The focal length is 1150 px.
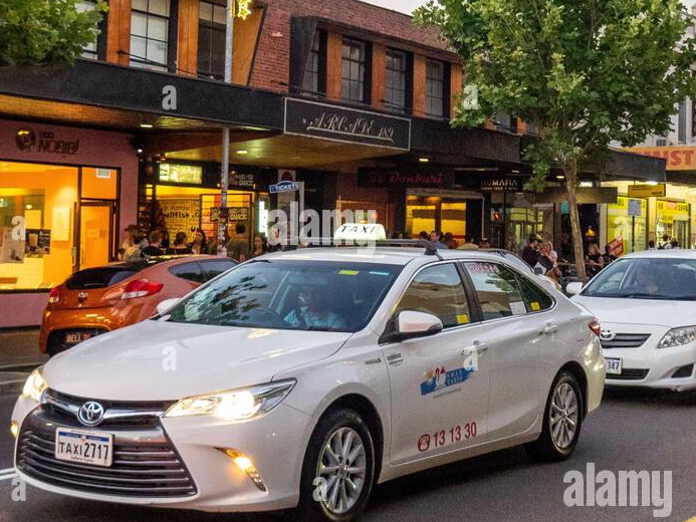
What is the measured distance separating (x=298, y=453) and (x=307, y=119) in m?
15.3

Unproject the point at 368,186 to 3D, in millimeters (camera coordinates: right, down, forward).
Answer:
(488, -1827, 28139)

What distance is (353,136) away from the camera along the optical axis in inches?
868

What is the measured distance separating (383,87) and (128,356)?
23.3 m

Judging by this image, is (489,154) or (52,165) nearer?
(52,165)

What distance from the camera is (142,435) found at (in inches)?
222

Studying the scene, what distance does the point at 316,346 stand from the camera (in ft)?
20.4

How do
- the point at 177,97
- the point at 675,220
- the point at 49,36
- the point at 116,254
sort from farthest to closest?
the point at 675,220 → the point at 116,254 → the point at 177,97 → the point at 49,36

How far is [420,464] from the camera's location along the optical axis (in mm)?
6852

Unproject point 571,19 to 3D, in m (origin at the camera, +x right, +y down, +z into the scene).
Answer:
(5.03, -5.43, 26.06)

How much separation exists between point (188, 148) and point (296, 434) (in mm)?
16454

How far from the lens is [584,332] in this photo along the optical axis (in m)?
8.76

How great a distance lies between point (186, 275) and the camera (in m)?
14.4

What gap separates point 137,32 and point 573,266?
50.2 ft

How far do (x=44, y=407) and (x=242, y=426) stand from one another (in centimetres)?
114

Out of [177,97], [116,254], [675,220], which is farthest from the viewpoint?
[675,220]

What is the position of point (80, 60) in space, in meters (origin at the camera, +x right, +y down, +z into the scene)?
(-3.94, -2.95, 16.91)

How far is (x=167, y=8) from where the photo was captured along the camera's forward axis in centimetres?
2290

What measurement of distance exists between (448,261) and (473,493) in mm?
1533

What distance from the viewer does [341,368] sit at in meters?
6.15

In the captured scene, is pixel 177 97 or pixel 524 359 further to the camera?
pixel 177 97

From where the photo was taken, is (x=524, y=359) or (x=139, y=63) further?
(x=139, y=63)

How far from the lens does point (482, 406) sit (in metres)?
7.42
